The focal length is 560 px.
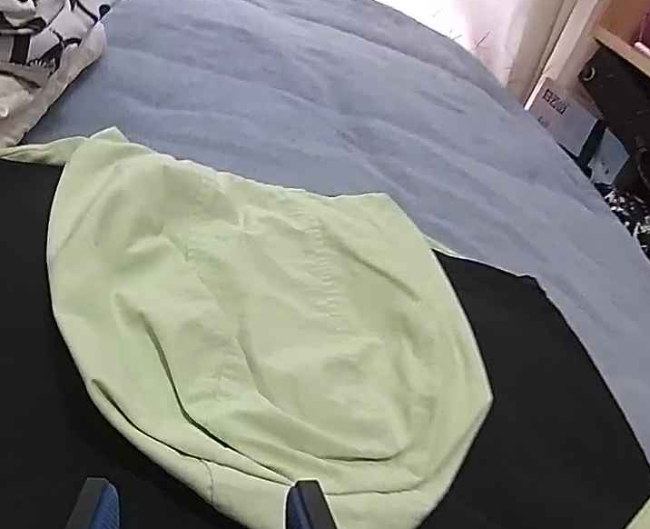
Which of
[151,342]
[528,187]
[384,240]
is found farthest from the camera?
[528,187]

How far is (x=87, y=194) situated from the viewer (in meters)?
0.34

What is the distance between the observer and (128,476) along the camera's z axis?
232 mm

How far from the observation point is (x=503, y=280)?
50.9 cm

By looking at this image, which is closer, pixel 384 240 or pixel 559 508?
pixel 559 508

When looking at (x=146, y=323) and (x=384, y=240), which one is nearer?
(x=146, y=323)

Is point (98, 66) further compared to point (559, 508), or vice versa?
point (98, 66)

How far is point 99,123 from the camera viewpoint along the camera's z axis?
458mm

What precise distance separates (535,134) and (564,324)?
597mm

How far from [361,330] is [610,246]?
0.55 m

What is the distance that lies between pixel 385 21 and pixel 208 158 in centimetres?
85.7

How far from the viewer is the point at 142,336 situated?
0.30 m

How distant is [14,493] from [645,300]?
0.74 m

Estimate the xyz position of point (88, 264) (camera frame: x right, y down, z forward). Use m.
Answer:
(-0.140, -0.003, 0.314)

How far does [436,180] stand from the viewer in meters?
0.65

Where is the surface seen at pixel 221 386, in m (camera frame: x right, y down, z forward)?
(-0.056, 0.066, 0.295)

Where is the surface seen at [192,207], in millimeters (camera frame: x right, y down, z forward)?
(-90, -40, 379)

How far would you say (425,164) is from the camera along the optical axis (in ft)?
2.18

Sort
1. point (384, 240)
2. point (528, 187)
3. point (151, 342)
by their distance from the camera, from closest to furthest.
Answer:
point (151, 342)
point (384, 240)
point (528, 187)

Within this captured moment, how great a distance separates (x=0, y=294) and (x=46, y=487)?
12.0cm

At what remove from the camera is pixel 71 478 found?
8.57 inches

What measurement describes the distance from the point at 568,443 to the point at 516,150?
59.1 centimetres

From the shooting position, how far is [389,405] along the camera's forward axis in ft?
1.09
